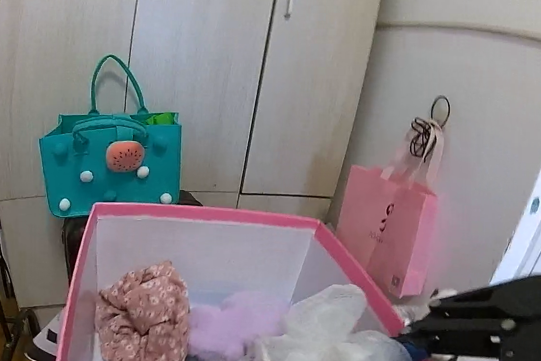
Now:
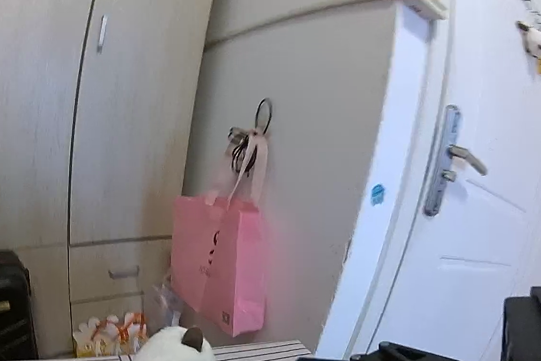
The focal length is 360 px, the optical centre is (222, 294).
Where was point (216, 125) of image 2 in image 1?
[382, 104]
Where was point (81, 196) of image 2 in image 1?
[259, 149]
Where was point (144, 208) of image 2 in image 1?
[311, 168]
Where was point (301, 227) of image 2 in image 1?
[470, 216]
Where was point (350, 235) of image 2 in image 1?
[512, 233]
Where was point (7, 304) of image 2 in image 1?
hidden
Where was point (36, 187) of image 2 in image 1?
[218, 136]
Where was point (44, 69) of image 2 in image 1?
[234, 26]
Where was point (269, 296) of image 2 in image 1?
[430, 268]
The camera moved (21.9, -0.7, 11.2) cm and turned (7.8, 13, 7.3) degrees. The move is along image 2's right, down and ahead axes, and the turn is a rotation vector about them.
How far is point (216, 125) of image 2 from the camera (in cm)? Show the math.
Match in image 1: (382, 104)
Lens distortion: too large to triangulate
Estimated depth ≈ 91.7 cm
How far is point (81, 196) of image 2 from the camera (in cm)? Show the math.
Match in image 1: (259, 149)
Lens distortion: too large to triangulate
Estimated depth ≈ 90.7 cm
